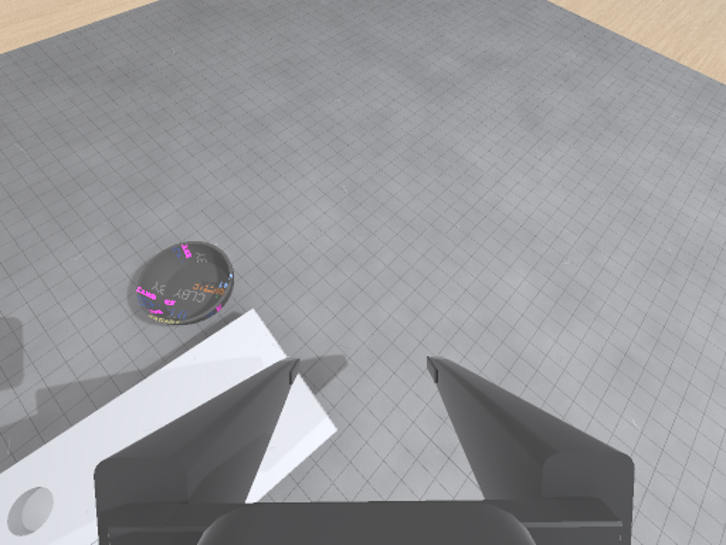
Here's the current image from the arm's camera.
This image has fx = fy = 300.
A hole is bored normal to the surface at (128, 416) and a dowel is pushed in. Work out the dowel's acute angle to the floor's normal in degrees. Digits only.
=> 0
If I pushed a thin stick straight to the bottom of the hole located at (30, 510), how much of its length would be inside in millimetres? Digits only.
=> 8
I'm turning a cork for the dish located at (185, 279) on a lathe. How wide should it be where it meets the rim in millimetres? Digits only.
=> 59
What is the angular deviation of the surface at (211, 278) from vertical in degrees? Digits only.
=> 90
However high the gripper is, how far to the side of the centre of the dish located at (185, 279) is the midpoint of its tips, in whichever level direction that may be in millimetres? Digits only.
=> 137
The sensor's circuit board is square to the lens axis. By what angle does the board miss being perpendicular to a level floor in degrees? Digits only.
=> 64
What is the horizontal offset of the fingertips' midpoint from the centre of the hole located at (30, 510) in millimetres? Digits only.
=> 178
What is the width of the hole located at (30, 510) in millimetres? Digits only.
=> 20
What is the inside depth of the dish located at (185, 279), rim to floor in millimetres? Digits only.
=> 18
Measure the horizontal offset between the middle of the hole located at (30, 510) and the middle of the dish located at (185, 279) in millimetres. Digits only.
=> 136
